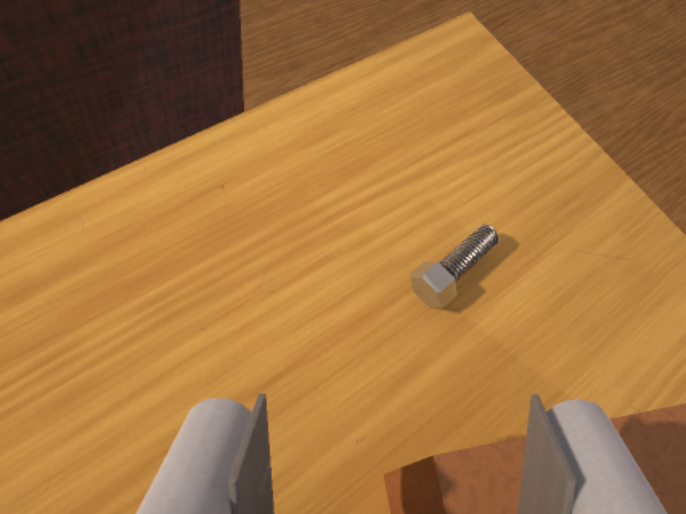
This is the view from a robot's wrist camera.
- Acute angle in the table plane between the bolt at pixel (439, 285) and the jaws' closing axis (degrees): 45
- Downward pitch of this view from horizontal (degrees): 64
